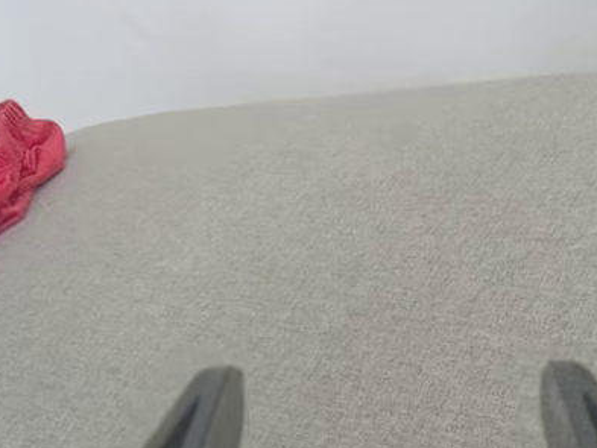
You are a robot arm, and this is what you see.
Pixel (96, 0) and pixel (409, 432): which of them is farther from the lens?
pixel (96, 0)
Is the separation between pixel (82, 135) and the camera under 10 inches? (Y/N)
N
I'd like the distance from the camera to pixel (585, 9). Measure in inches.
roughly 21.1 inches
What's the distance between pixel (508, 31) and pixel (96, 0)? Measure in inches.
roughly 16.6 inches
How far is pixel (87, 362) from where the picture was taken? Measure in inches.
roughly 11.9 inches
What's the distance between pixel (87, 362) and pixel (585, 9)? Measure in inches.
roughly 16.6 inches
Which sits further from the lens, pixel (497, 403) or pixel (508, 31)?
pixel (508, 31)
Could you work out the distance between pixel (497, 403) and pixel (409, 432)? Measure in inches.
roughly 1.0 inches
